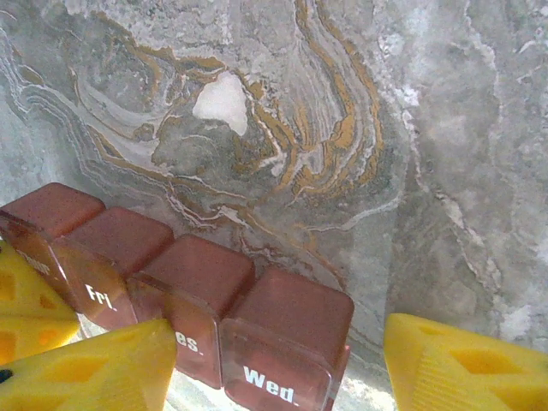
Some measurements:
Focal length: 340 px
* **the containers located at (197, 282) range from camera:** 3 inches
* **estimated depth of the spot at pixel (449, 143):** 3 inches
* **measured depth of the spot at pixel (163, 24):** 5 inches
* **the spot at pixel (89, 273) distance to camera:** 4 inches
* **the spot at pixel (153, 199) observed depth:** 5 inches
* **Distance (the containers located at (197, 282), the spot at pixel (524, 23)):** 4 inches
